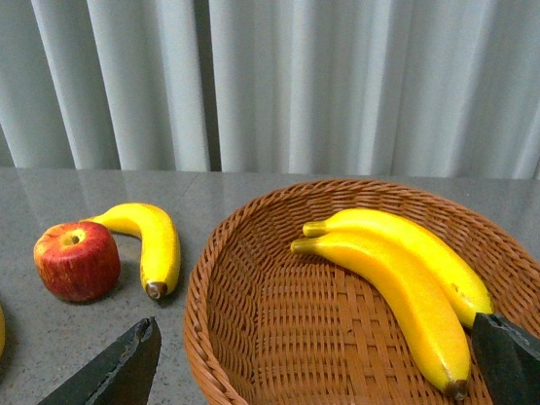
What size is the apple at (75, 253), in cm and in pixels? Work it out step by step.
True size ≈ 7.6 cm
Opposite edges: (68, 223), (86, 301)
Size in pixels = sqrt((86 - 68)^2 + (301 - 223)^2) = 80 px
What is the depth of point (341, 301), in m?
0.340
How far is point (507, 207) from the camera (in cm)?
52.9
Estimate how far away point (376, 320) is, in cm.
31.7
